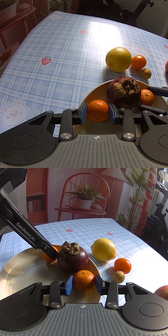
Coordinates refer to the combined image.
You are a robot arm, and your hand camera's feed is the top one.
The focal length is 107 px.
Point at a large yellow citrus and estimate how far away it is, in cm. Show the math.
Location: (118, 59)
Edges: (105, 59), (132, 59)
Size in pixels = 132 - 105 = 27 px
True size ≈ 5.7 cm
Depth = focal length * true size / size in pixels = 107 * 5.7 / 27 = 22.6 cm
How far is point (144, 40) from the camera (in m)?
0.362
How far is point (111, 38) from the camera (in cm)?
32.0
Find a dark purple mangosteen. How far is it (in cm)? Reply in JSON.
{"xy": [123, 95], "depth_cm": 15.2}
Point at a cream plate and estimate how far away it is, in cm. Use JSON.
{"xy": [159, 104], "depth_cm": 19.2}
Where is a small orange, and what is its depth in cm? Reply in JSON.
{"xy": [98, 108], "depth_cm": 14.1}
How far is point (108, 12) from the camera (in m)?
0.911
